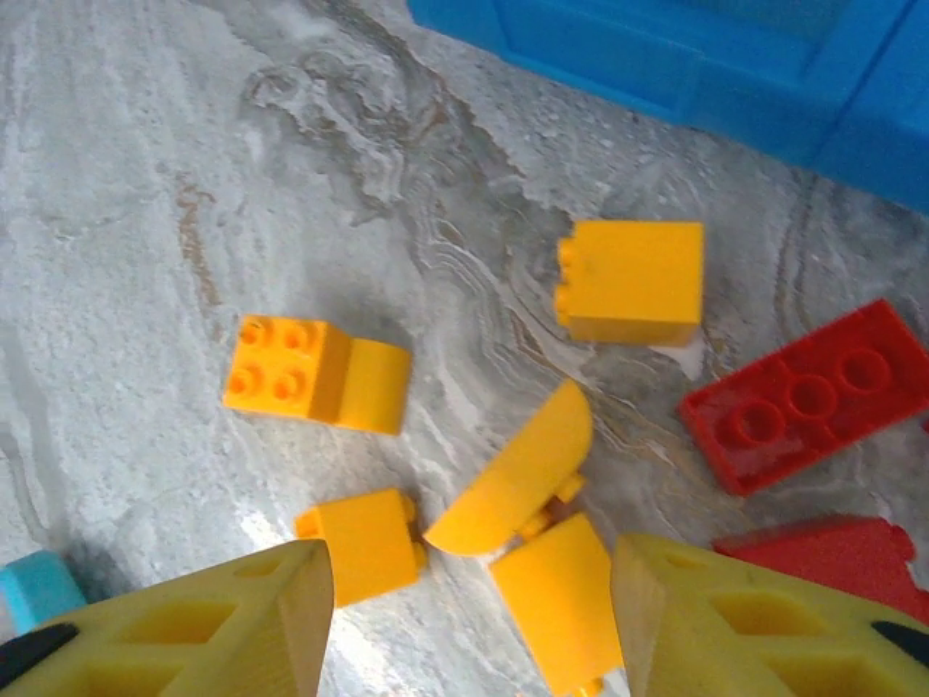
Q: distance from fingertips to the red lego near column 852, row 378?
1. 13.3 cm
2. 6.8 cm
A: 1.
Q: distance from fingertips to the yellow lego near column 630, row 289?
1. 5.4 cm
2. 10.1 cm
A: 2.
